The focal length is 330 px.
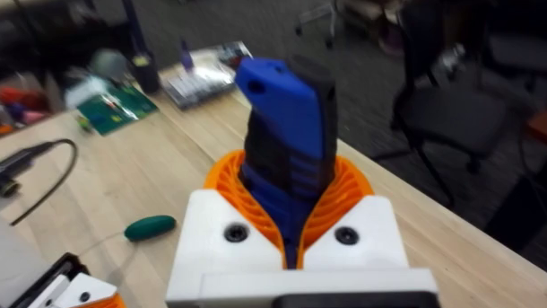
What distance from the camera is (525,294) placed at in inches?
21.34

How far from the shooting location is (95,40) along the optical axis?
2106 millimetres

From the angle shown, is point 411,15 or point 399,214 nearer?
point 399,214

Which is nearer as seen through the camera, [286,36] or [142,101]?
[142,101]

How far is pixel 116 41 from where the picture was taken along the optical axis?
2151 mm

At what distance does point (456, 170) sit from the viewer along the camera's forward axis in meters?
1.856

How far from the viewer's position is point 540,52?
72.93 inches

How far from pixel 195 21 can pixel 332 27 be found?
1.386 meters

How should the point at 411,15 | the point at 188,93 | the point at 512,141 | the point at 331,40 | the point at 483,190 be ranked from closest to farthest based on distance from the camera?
the point at 188,93
the point at 411,15
the point at 483,190
the point at 512,141
the point at 331,40

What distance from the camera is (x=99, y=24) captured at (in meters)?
2.186

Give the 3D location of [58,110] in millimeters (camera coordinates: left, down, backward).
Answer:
(674, -136, -1045)

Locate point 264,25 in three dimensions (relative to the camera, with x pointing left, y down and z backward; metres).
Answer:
(0.092, -1.265, -3.212)

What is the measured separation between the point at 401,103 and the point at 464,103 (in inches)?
11.95

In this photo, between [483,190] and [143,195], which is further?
[483,190]

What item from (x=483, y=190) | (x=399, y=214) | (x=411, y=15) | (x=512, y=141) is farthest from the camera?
(x=512, y=141)

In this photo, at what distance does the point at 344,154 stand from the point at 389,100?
1.759 meters

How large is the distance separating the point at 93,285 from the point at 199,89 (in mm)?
630

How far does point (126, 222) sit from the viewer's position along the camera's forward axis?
0.655 meters

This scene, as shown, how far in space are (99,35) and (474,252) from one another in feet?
7.545

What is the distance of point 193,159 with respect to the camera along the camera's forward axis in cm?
77.3

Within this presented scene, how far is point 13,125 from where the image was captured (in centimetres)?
99.2

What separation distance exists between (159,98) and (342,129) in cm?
141.2

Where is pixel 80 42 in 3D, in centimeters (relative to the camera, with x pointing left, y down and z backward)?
(121.4, -70.1, -208.0)
